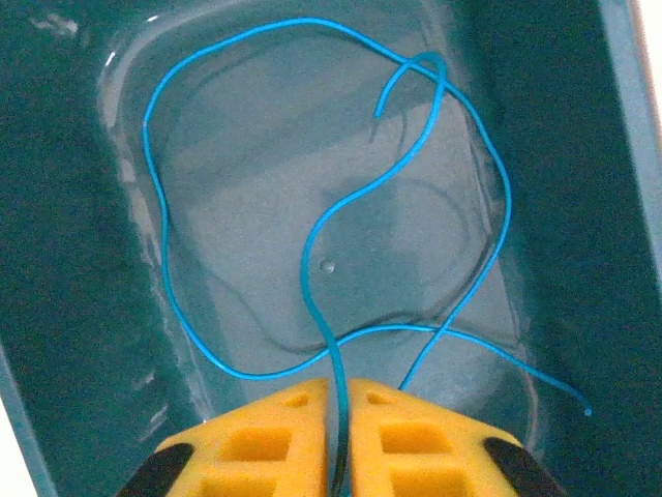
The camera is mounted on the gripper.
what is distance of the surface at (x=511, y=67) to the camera 0.123 m
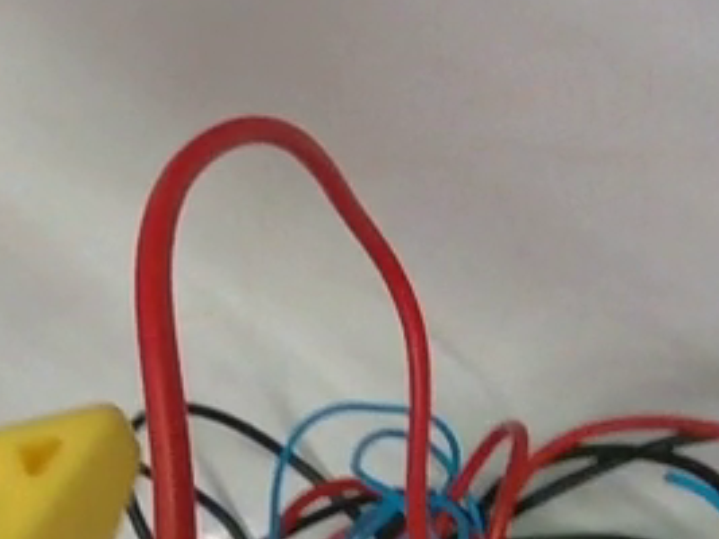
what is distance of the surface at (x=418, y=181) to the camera 0.269 m
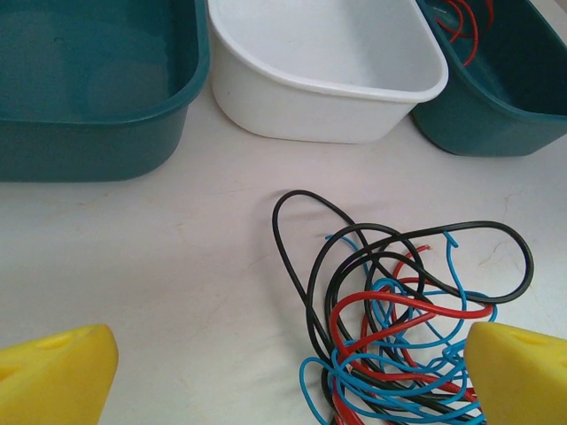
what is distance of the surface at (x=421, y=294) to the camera 0.193 m
